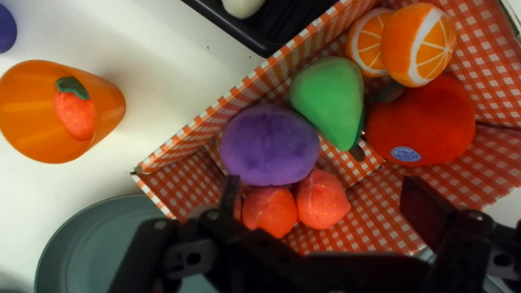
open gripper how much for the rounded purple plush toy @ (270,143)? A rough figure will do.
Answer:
Around 8 cm, I'd say.
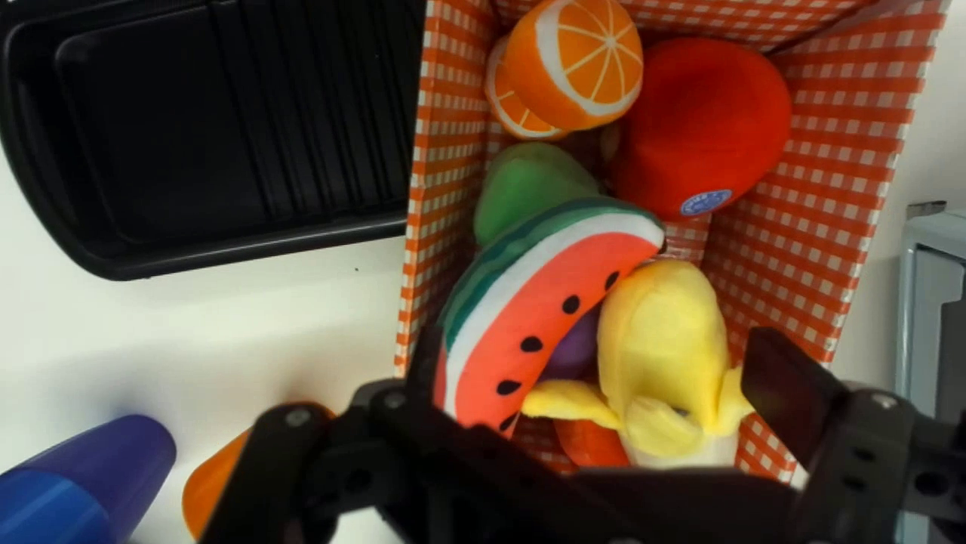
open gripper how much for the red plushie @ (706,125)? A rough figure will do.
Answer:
Around 6 cm, I'd say.
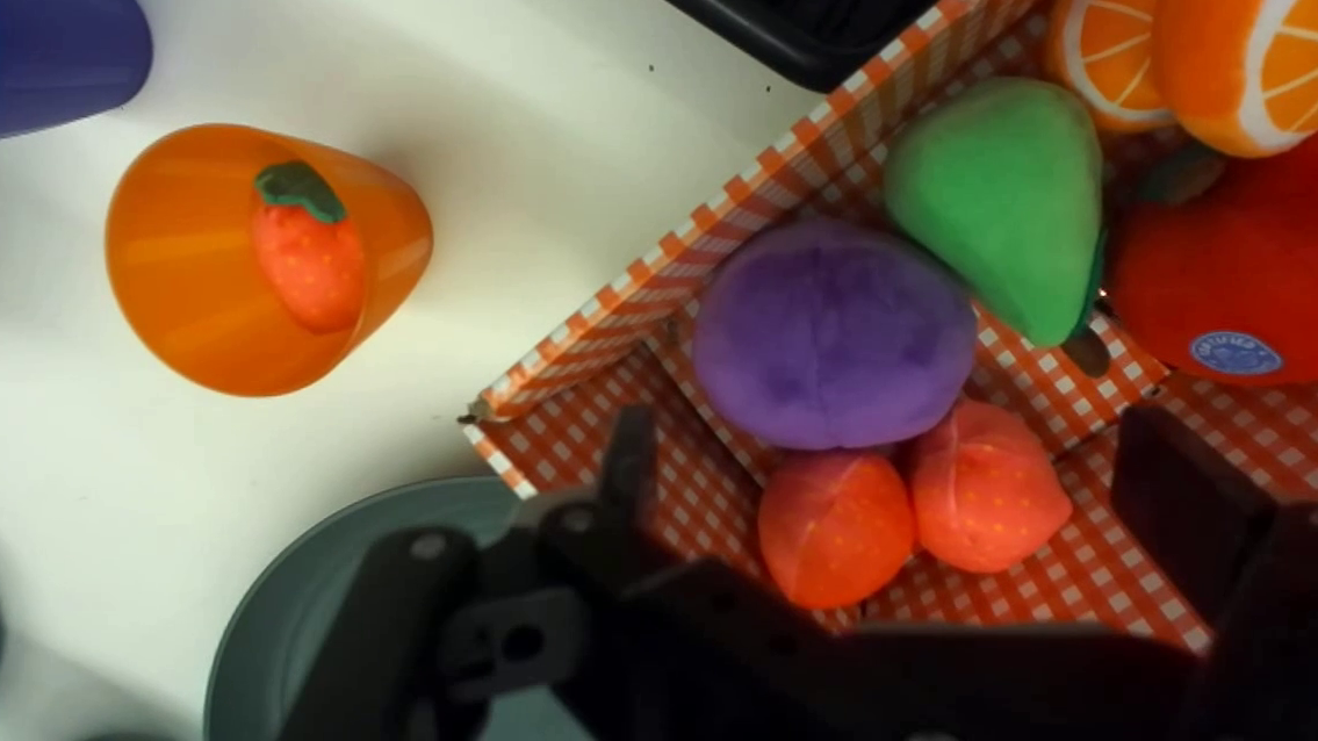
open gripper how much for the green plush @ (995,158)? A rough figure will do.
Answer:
Around 7 cm, I'd say.
